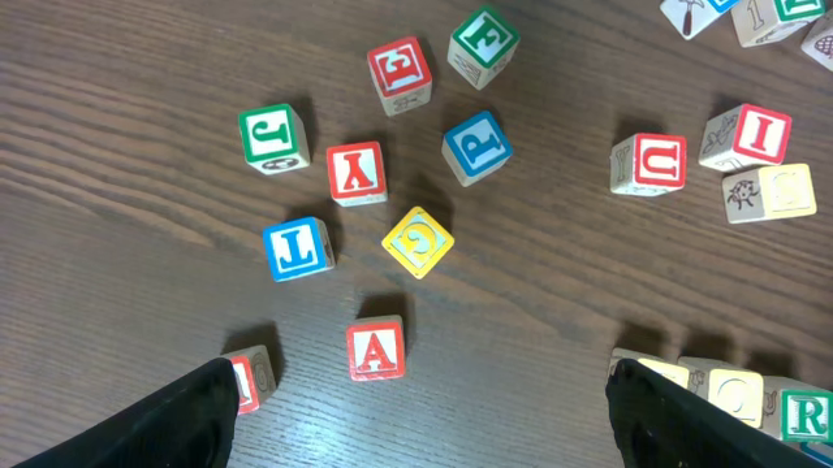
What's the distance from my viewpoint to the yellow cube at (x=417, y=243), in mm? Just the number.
234
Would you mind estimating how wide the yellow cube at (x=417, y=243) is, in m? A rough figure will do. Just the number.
0.03
